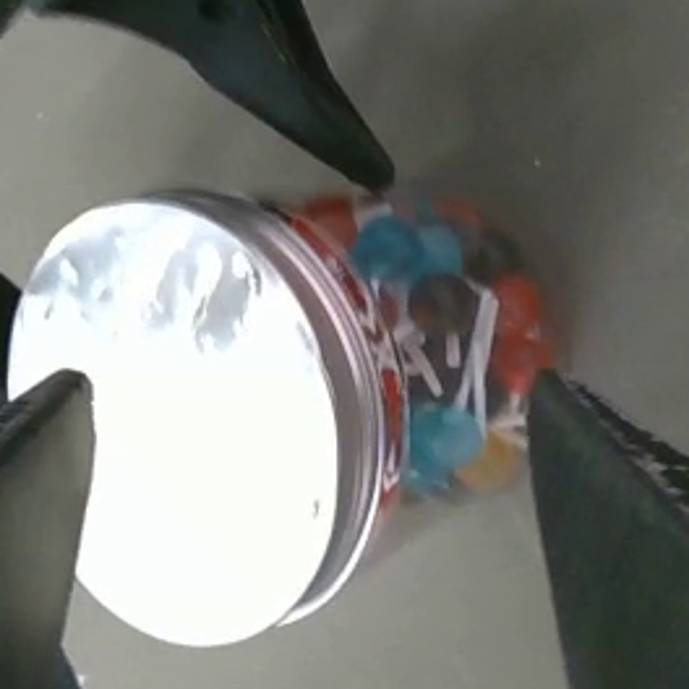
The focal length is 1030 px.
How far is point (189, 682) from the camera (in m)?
0.330
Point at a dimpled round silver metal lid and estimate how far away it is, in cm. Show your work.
Position in the image: (147, 298)
Edges: (104, 206), (261, 630)
Size in pixels = sqrt((261 - 104)^2 + (630 - 206)^2) = 452 px
True size: about 8.2 cm
Depth = focal length * true size / size in pixels = 1030 * 8.2 / 452 = 18.7 cm
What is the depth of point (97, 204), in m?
0.339
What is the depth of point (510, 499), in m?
0.265
